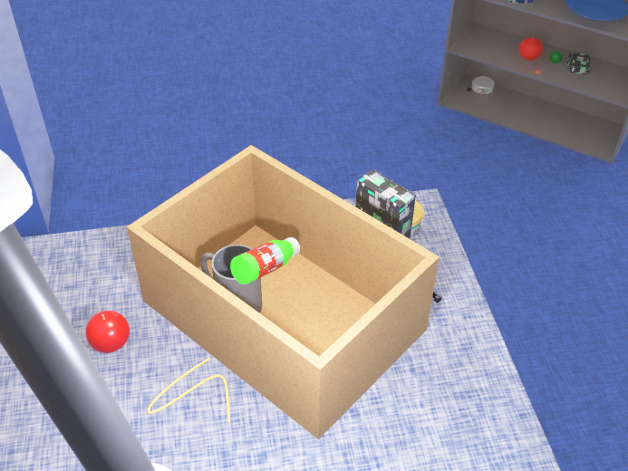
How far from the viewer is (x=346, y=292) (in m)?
1.29

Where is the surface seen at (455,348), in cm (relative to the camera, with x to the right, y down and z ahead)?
(22.0, 17.6, 121.8)

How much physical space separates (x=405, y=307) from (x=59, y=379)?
22.51 inches

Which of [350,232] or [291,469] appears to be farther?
[350,232]

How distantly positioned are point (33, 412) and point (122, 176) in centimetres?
167.3

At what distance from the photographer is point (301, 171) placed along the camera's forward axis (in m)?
2.75

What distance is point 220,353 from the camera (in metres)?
1.18

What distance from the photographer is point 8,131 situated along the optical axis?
7.301ft

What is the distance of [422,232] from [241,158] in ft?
1.17

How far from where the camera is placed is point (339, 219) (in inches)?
47.89

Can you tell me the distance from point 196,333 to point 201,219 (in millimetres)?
189

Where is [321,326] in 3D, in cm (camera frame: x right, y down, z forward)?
(1.2, 14.4, 124.2)

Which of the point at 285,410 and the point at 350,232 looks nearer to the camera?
the point at 285,410

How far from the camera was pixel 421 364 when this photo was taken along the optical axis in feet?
3.92

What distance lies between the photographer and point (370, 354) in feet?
3.60

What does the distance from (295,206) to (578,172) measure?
1773mm

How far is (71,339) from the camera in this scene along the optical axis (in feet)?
2.17

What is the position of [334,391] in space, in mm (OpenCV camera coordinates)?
(28, 212, 1062)

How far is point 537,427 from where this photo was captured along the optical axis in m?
1.12

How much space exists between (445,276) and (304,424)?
37.4 centimetres
